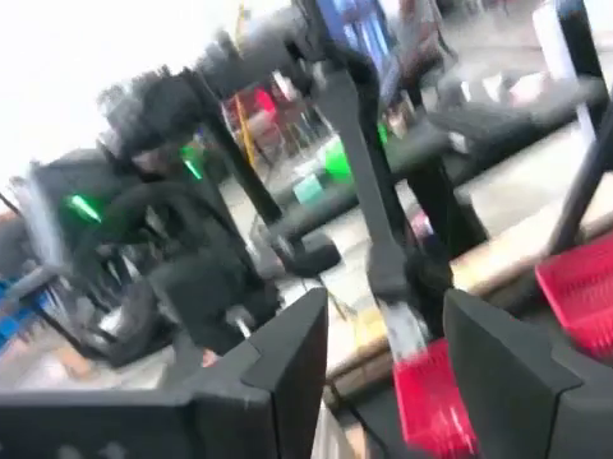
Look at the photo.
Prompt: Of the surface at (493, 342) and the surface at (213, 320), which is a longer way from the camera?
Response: The surface at (213, 320)

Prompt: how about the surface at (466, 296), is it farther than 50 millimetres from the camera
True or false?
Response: True

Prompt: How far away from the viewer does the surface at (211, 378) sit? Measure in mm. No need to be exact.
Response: 64 millimetres

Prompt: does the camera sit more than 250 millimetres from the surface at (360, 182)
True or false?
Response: True

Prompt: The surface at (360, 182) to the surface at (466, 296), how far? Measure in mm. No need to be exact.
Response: 384 millimetres

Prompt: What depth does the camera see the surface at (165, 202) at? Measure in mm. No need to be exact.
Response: 294 millimetres

